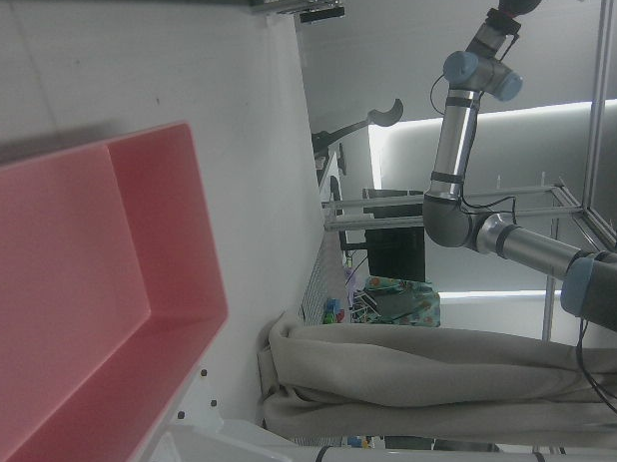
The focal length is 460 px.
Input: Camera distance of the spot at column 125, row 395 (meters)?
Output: 0.433
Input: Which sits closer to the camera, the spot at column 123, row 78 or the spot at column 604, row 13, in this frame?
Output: spot at column 123, row 78
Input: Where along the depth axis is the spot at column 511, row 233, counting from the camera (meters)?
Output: 1.152
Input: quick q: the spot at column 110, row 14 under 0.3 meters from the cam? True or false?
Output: False
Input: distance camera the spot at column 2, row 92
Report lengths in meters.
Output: 0.387
